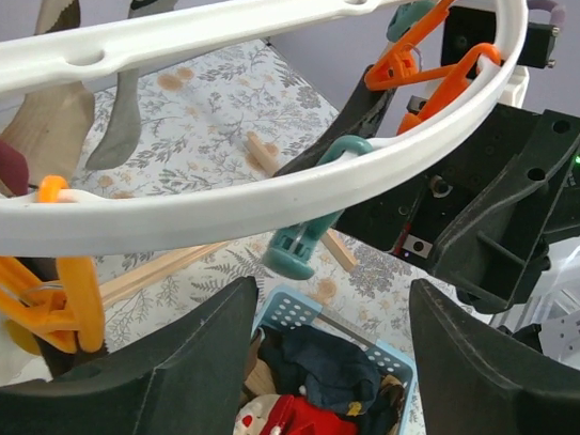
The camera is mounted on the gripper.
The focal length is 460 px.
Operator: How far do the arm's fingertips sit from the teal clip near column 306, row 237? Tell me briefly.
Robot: Approximately 2 cm.
